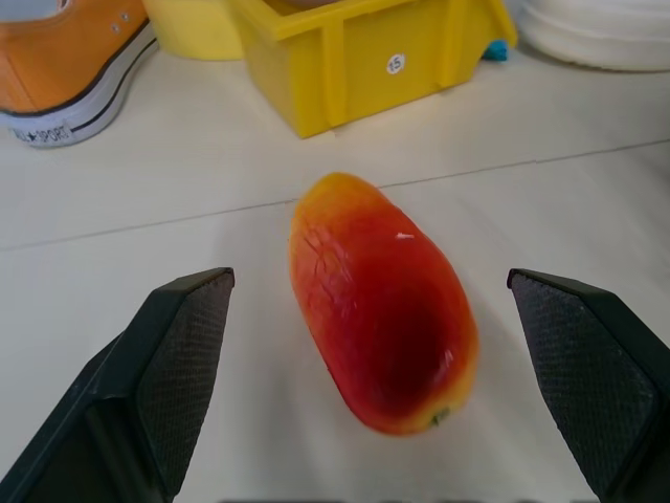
**What's the z-distance of the mango at pixel x=382, y=299 from the camera?**
13.4 cm

**Can the hand, opened 3 cm, get around the mango at pixel x=382, y=299?**
no

